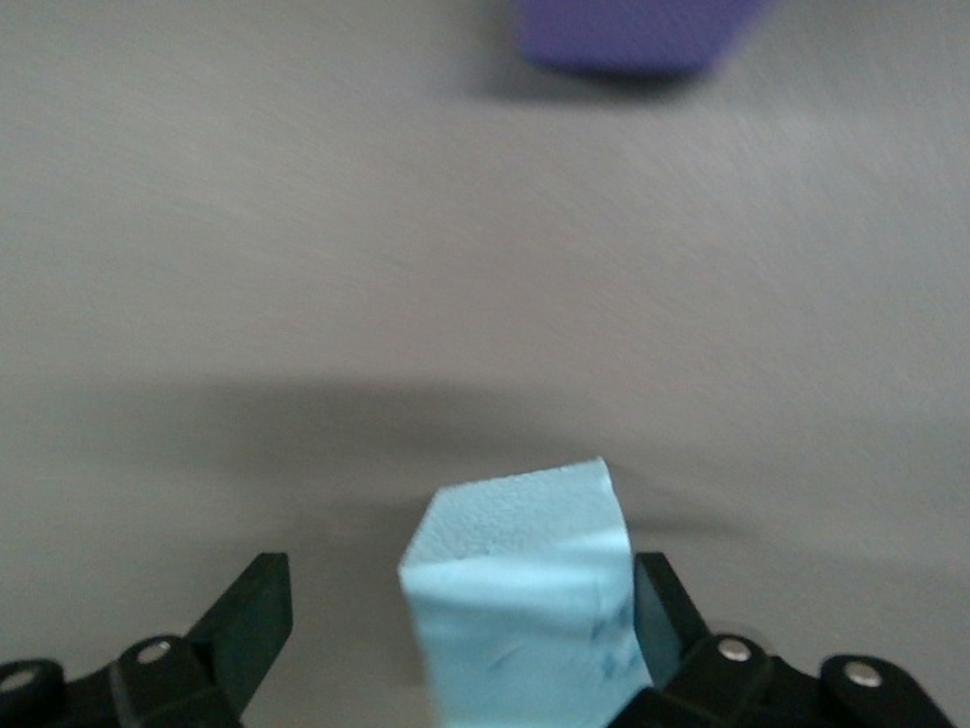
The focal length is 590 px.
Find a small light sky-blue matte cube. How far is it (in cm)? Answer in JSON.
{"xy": [517, 569], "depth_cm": 14.5}
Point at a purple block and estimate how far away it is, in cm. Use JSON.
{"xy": [611, 37], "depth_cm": 16.3}
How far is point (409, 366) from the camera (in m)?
0.20
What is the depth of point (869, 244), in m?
0.18
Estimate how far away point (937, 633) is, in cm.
19.7
